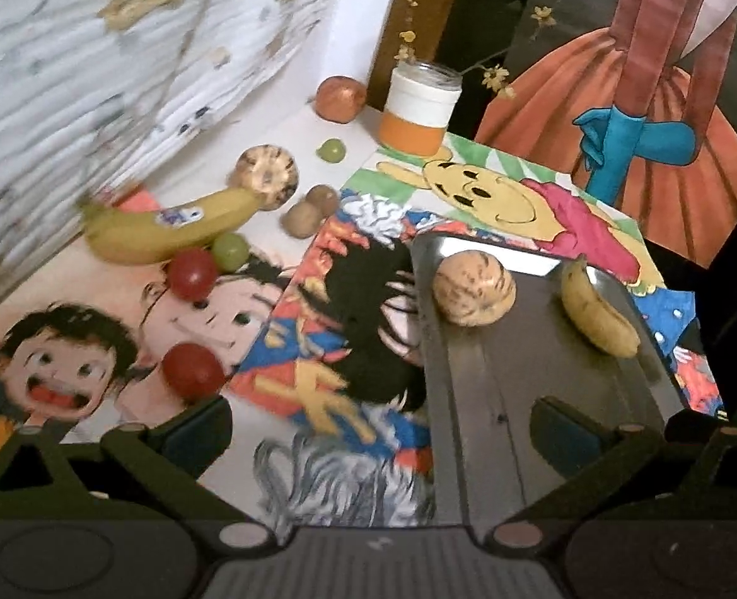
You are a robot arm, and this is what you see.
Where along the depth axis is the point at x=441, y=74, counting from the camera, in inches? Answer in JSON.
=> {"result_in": 19.7}
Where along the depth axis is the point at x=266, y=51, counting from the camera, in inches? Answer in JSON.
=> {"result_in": 13.8}
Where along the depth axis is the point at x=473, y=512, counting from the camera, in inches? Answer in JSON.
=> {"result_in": 8.2}
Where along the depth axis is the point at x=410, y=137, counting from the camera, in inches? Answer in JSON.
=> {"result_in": 20.8}
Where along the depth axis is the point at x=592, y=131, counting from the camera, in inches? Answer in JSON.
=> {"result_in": 29.8}
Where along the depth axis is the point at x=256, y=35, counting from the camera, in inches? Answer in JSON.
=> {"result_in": 12.8}
